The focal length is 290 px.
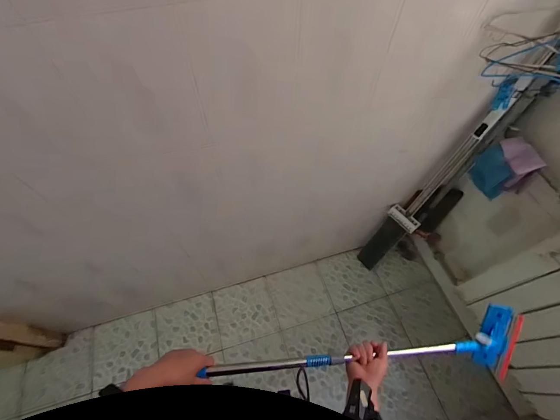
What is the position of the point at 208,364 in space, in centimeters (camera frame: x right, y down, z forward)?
(-13.6, 29.5, 55.0)

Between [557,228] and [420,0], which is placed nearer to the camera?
[420,0]

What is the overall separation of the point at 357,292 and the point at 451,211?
644 mm

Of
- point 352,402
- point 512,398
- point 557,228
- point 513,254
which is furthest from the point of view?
point 512,398

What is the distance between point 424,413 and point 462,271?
674mm

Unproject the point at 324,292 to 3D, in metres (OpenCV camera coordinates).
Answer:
(0.241, 0.449, 1.567)

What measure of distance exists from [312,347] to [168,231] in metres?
0.971

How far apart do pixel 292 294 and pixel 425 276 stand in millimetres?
764

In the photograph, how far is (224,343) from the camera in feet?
4.813

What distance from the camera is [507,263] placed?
1064 millimetres

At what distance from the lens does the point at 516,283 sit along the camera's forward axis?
102.4 centimetres

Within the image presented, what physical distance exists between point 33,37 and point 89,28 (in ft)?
0.364

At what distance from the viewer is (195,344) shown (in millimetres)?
1468

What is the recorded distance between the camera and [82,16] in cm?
47.7

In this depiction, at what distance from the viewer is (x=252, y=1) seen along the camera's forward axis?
0.487 meters

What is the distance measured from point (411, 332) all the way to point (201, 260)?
3.900 ft

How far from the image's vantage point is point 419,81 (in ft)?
2.507

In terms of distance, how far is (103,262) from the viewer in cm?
91.7

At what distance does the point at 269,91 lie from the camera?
0.662 m

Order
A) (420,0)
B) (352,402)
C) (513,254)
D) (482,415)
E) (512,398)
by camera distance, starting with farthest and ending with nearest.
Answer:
1. (482,415)
2. (512,398)
3. (513,254)
4. (420,0)
5. (352,402)

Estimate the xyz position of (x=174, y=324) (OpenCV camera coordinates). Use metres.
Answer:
(-0.543, 0.593, 1.491)

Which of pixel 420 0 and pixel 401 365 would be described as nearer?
pixel 420 0

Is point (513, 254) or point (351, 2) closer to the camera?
point (351, 2)
